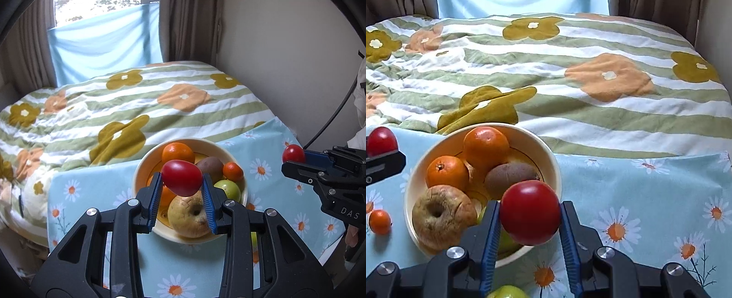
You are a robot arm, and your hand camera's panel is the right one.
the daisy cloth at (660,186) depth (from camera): 29 centimeters
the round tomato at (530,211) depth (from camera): 10 centimeters
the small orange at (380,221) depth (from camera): 24 centimeters
